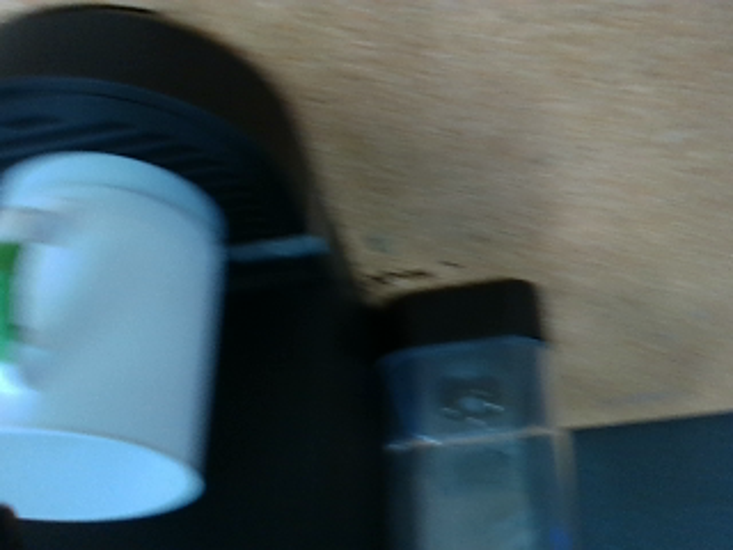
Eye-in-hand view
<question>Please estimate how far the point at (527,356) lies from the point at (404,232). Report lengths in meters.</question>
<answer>I'd say 0.077 meters.</answer>
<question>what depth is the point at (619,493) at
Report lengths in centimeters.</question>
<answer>Looks like 46.0 centimeters.</answer>
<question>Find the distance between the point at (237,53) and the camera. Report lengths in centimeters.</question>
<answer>20.3 centimeters, roughly.</answer>
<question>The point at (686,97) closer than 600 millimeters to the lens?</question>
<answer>yes</answer>
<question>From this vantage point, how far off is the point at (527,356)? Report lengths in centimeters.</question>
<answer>About 30.0 centimeters from the camera.</answer>
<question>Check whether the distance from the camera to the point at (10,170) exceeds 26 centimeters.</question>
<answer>no</answer>
